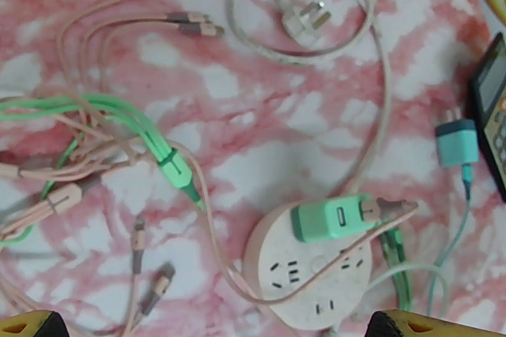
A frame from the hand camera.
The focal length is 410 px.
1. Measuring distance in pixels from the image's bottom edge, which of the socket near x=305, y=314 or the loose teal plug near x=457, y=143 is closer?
the socket
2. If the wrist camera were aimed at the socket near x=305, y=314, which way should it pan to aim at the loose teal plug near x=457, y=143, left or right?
right
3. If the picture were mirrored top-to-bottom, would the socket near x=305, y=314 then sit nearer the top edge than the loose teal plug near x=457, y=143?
yes
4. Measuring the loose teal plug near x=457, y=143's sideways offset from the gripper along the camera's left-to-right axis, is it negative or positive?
positive
